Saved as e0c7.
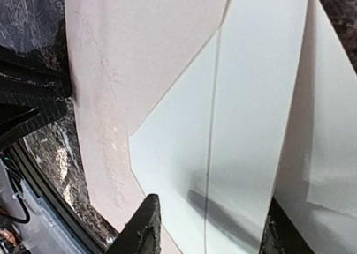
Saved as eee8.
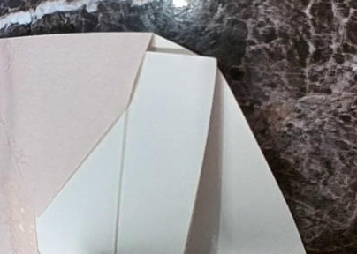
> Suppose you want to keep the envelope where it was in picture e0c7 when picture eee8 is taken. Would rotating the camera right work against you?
yes
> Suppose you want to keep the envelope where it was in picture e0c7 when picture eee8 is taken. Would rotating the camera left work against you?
no
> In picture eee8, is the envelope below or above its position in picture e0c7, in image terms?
below
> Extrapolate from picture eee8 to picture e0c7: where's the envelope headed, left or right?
right
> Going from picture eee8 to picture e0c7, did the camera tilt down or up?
down
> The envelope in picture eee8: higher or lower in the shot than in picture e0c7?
lower
